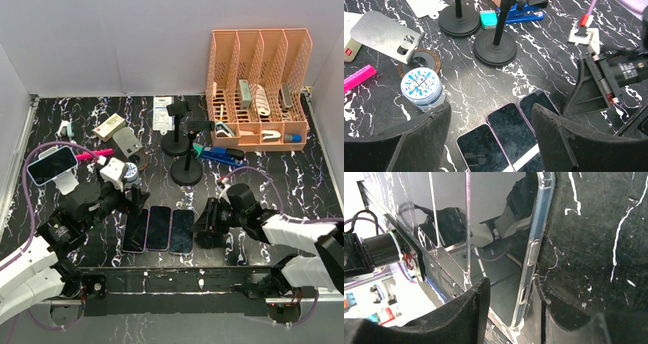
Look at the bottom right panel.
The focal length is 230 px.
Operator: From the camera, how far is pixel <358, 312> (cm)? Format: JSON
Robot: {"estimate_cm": 131.6}
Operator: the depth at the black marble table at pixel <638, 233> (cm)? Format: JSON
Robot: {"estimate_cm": 9.2}
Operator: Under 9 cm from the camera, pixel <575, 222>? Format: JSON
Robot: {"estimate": false}
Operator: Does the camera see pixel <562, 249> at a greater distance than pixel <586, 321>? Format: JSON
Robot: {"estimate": true}
